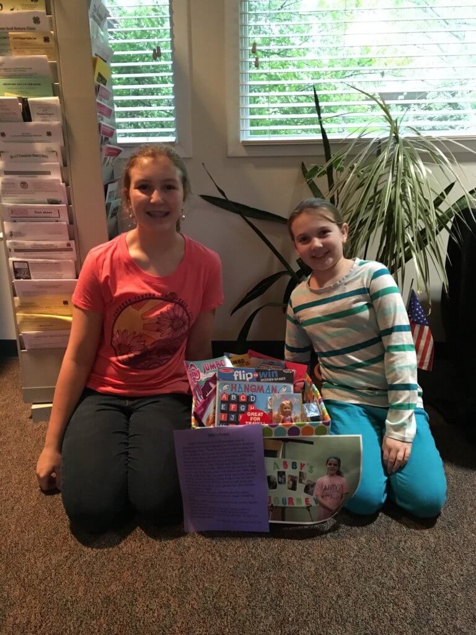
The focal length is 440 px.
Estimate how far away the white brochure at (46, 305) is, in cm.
142.0
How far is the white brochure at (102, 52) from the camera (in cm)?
135.2
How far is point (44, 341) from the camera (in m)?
1.447
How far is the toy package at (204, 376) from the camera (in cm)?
114.0
